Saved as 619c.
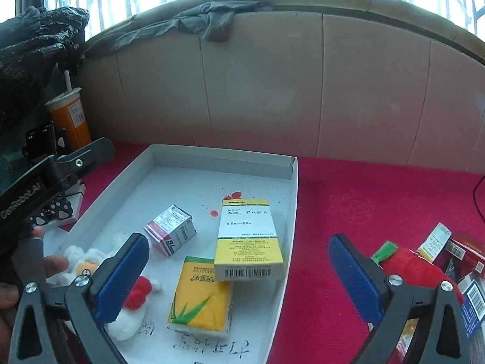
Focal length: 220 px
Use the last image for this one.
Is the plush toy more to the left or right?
right
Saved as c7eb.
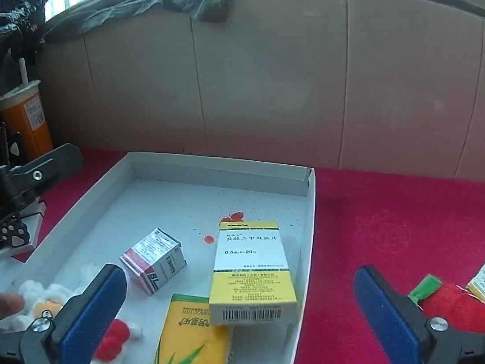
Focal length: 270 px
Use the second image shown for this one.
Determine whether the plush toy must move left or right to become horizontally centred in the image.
left
